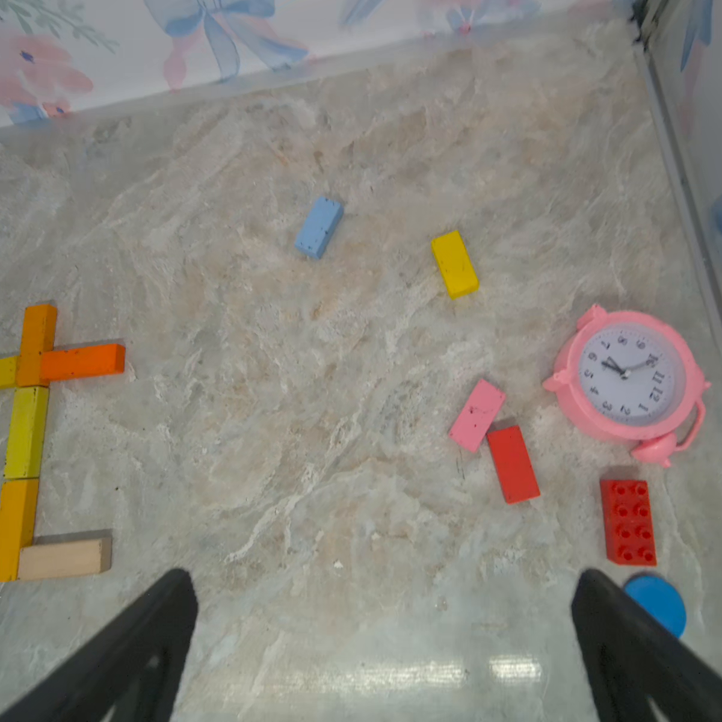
The side of the image the pink block seen at x=487, y=399 must move toward to reach the wood block seen at x=82, y=558 is the left.
In this image, the farther of the yellow block seen at x=451, y=254 and the red block seen at x=507, y=444 from the gripper's fingertips is the yellow block.
Vertical direction in the photo, the yellow block seen at x=451, y=254 to the pink block seen at x=487, y=399: down.
The vertical direction in the picture that takes the pink block seen at x=487, y=399 to the wood block seen at x=82, y=558 is down.
